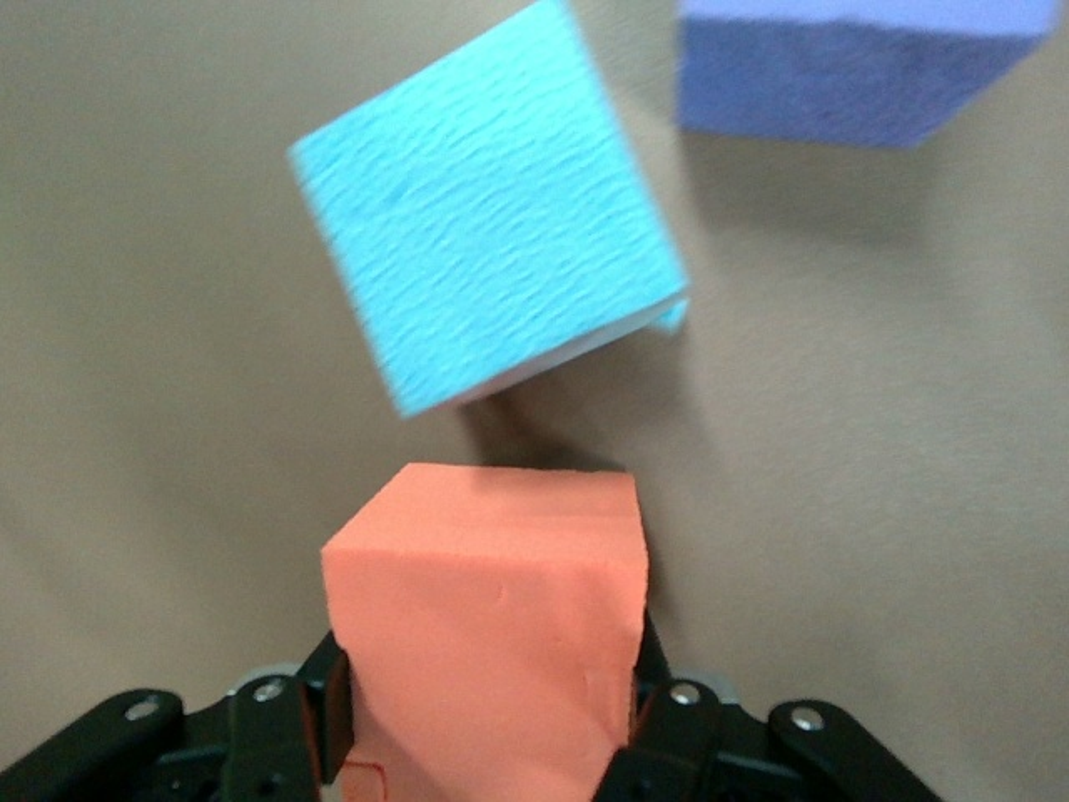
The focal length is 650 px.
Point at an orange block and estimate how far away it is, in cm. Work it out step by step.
Pixel: (488, 585)
Edges: (334, 633), (640, 633)
Size in the image = 640 - 334 = 306 px
Real size ≈ 5.8 cm
Distance from the camera = focal length · real size / size in the image = 650 · 5.8 / 306 = 12.3 cm
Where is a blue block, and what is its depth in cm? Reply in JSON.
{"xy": [874, 74], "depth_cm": 12.3}
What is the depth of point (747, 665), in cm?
17.6
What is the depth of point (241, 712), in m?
0.107
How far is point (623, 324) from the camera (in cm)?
13.2
